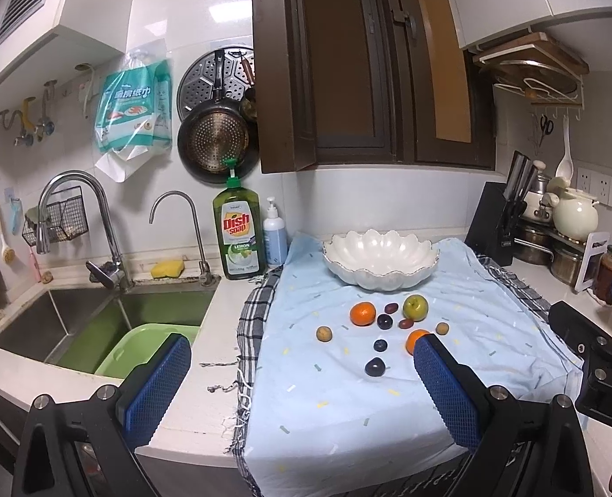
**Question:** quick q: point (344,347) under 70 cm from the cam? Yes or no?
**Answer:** yes

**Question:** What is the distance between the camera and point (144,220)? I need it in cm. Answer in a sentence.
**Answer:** Point (144,220) is at a depth of 70.1 cm.

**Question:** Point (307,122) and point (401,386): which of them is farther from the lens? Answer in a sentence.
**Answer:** Between point (307,122) and point (401,386), the one lying at greater depth is point (307,122).

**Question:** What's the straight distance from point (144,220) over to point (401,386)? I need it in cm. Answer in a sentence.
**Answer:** Measured in 3D, the distance from point (144,220) to point (401,386) is 77.1 cm.

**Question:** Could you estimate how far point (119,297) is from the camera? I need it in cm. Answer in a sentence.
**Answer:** Measured from the camera, point (119,297) is 64.3 cm away.

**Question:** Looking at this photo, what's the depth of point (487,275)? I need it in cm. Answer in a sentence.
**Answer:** Point (487,275) lies at roughly 58.6 cm from the camera.

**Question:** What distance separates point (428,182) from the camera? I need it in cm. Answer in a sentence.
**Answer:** In this image, the depth of point (428,182) is roughly 73.3 cm.

